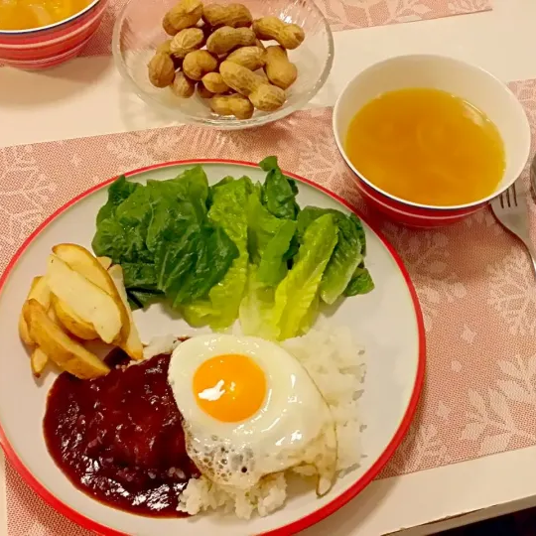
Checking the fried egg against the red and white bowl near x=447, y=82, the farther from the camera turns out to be the red and white bowl.
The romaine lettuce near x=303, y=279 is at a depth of 58.4 cm.
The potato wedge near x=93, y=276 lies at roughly 56.2 cm from the camera.
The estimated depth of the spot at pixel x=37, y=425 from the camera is 53.8 cm.
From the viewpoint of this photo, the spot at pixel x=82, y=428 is 54.0 cm away.
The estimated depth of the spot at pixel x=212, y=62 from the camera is 66.0 cm.
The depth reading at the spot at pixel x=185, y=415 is 53.3 cm.
